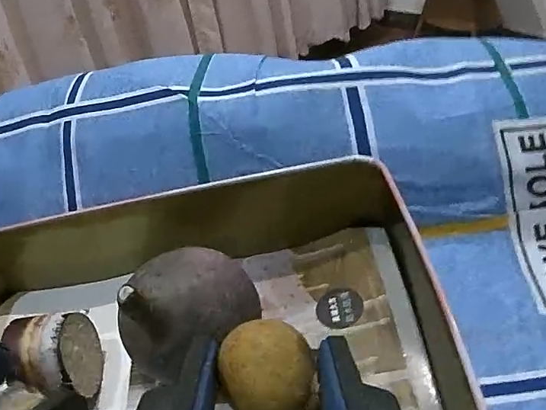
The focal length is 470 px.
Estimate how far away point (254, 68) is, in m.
0.23
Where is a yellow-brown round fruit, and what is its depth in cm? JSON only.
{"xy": [264, 363], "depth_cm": 11.1}
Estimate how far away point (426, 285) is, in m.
0.14
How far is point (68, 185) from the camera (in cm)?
23.8
